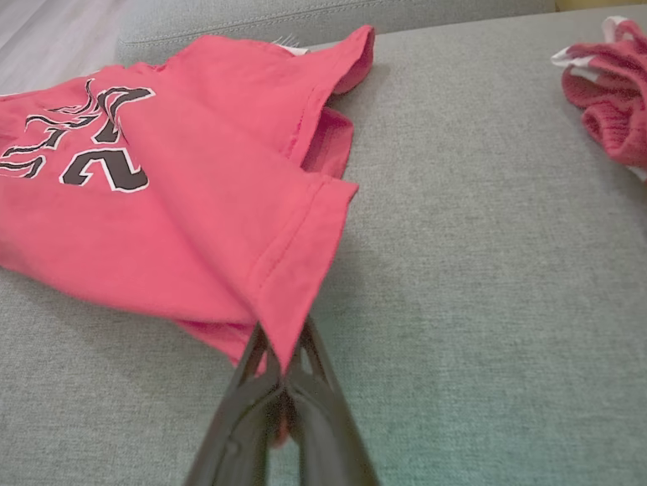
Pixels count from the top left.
[request] If you measured from the camera, would point 460,15 or point 367,321 be closer?
A: point 367,321 B: point 460,15
[reply] A
[request] What is the depth value of point 82,409?
A: 3.5 inches B: 6.1 inches C: 2.1 inches
[reply] B
[request] Checking: how far is point 412,33 from my camera right now?
A: 21.1 inches B: 13.8 inches
[reply] B
[request] How far back from the lens is point 395,241?
A: 22.3 inches B: 12.9 inches C: 7.5 inches
[reply] C
[request] Compare the depth of point 221,171 and point 628,75. Which is farther?
A: point 221,171 B: point 628,75
[reply] B
[request] What's the 3D distance point 221,171 to point 395,241?
A: 5.2 inches B: 3.2 inches
[reply] B
